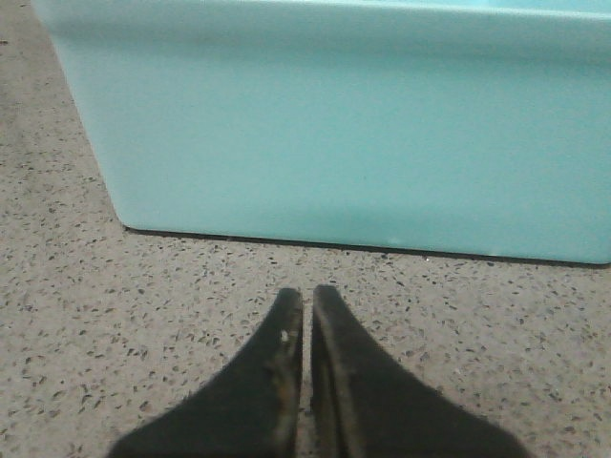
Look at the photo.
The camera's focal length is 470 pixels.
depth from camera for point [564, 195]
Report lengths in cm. 17.5 centimeters
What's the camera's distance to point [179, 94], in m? 0.163 meters
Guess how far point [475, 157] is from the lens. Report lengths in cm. 16.8 centimeters
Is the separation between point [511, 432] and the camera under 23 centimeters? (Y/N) Y
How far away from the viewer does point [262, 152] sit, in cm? 17.5 centimeters
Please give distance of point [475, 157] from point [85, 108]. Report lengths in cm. 14.1 centimeters
